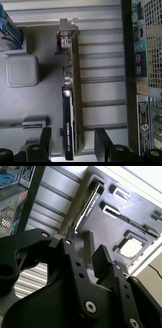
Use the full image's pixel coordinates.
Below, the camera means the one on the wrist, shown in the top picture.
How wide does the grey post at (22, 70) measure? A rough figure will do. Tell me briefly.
Side to side, the width of the grey post at (22, 70) is about 3 centimeters.
